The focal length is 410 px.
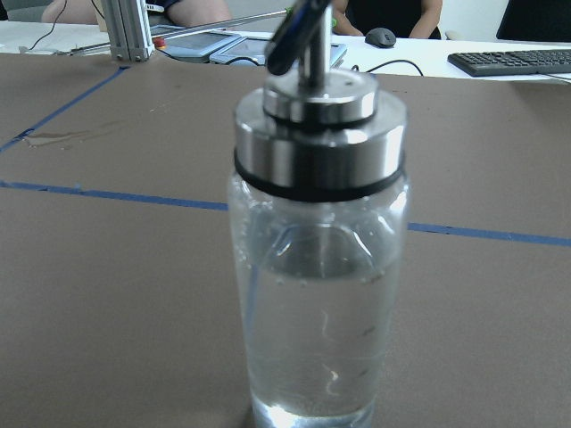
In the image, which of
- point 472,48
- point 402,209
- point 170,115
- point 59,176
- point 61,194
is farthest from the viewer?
point 472,48

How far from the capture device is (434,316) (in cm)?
26.8

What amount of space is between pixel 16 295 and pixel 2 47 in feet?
3.957

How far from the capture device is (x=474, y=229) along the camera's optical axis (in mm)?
342

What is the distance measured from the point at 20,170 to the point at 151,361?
289mm

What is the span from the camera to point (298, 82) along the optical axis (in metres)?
0.114

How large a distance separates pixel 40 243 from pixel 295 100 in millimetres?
296

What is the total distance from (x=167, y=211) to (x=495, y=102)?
1.554 feet

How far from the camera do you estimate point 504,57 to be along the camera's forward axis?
1.032 meters

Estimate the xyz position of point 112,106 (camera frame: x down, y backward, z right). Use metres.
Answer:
(-0.142, -0.549, -0.231)

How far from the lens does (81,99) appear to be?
0.568m

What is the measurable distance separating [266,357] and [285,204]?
68 mm

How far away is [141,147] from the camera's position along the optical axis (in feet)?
1.495

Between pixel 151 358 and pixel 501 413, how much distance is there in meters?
0.194

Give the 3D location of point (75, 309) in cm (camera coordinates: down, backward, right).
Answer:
(6.4, -26.9, -13.8)

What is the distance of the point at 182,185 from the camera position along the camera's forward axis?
1.296 ft

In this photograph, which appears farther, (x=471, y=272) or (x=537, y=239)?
(x=537, y=239)

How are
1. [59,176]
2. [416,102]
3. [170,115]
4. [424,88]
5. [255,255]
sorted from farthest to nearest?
1. [424,88]
2. [416,102]
3. [170,115]
4. [59,176]
5. [255,255]

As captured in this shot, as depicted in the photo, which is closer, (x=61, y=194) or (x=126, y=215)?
(x=126, y=215)

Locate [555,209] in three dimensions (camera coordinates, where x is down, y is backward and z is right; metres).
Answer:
(-0.003, -0.367, 0.239)

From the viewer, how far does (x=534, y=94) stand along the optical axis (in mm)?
600

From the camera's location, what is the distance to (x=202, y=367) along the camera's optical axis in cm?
23.6

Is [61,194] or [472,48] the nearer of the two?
[61,194]
